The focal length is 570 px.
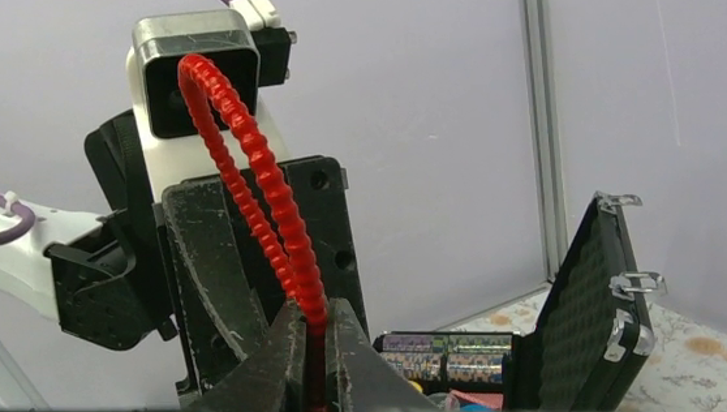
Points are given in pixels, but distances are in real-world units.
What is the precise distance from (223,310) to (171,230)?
0.034 m

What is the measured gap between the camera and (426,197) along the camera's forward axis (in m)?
0.901

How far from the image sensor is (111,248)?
324 millimetres

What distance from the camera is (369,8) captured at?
0.801 meters

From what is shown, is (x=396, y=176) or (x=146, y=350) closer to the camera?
(x=146, y=350)

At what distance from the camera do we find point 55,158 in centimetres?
68.6

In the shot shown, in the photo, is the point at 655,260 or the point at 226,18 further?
the point at 655,260

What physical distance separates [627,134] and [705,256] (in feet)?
0.615

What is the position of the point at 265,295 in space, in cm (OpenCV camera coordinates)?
(-3.9, 3.5, 21.7)

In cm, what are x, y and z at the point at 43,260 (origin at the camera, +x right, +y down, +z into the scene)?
(-19.1, 3.2, 32.0)

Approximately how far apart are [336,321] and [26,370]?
78.5 cm

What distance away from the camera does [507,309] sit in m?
0.888

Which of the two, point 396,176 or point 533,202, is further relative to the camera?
point 533,202

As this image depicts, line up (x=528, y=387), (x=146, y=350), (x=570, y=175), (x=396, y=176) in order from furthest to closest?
(x=570, y=175)
(x=396, y=176)
(x=146, y=350)
(x=528, y=387)

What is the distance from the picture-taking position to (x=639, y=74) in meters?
0.763

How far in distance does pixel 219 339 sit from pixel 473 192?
0.766 metres

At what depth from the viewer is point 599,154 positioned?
86.3cm

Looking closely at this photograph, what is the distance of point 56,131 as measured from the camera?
2.229 feet

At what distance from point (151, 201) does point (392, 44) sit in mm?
610

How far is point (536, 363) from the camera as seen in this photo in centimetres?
67.5

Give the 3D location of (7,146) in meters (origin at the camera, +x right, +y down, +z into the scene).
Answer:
(-0.438, -0.074, 0.662)

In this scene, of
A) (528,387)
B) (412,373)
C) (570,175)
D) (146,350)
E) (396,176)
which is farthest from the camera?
(570,175)

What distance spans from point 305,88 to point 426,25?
0.201m
